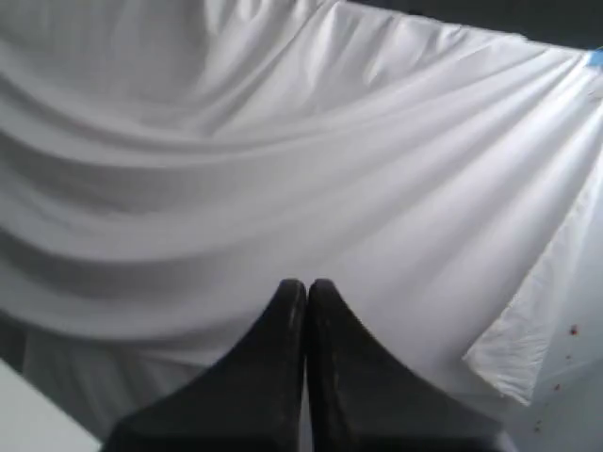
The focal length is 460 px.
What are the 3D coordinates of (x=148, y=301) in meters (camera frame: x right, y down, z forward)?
(-0.454, 0.284, 1.390)

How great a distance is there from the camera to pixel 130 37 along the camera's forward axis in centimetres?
126.8

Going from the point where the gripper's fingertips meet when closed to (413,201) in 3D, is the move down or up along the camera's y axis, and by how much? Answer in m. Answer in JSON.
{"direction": "up", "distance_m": 0.046}

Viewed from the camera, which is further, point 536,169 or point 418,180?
point 418,180

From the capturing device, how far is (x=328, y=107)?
1077 millimetres

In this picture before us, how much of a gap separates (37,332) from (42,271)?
0.242 m

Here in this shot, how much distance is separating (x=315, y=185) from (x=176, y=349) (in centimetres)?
67.7

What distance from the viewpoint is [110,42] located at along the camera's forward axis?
4.248 ft

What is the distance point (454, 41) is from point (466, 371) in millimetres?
709

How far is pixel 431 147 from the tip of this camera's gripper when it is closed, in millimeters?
937

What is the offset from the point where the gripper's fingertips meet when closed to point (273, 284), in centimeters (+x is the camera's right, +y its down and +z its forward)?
(-7.2, 17.0, 108.6)

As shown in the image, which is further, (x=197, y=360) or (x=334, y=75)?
(x=197, y=360)

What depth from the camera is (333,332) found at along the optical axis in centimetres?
8.8

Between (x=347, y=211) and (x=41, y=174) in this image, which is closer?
(x=347, y=211)

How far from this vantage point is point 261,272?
1214 millimetres

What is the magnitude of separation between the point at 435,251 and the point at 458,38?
1.479 feet

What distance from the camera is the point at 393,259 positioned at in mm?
1060

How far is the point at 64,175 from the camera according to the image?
139.5 centimetres

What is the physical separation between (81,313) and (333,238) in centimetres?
89.3

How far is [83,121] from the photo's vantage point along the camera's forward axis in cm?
133.5

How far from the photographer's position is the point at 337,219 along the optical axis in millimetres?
1103

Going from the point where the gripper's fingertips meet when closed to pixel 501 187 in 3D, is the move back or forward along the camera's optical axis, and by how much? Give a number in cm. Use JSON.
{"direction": "forward", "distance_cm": 83.2}

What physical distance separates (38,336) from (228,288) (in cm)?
79.2

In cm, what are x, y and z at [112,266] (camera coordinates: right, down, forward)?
(-56.5, 18.1, 140.2)

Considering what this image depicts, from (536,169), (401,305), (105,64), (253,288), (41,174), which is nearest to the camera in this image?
(536,169)

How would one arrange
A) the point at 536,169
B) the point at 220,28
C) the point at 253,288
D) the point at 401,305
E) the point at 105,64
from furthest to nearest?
the point at 105,64 → the point at 253,288 → the point at 220,28 → the point at 401,305 → the point at 536,169

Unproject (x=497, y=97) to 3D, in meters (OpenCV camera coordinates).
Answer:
(0.398, -0.221, 0.945)
